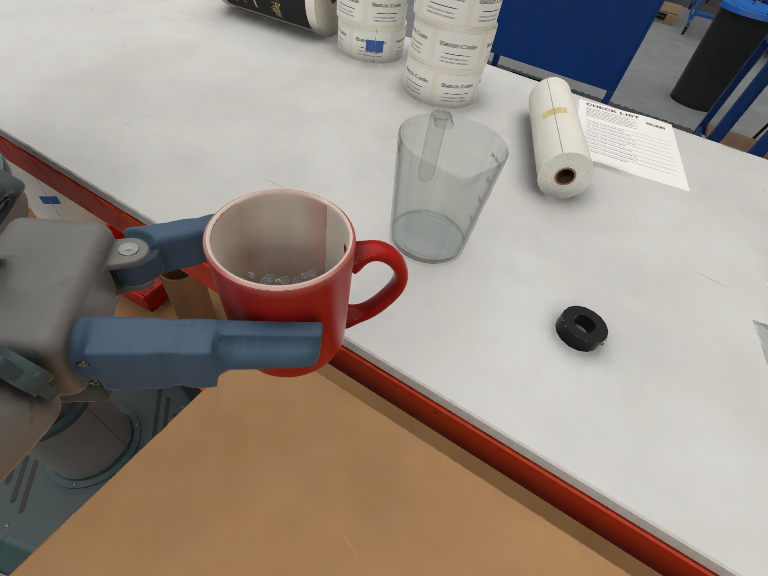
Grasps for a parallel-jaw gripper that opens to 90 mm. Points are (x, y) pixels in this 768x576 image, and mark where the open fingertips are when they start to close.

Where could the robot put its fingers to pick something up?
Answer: [[551, 311], [607, 351]]

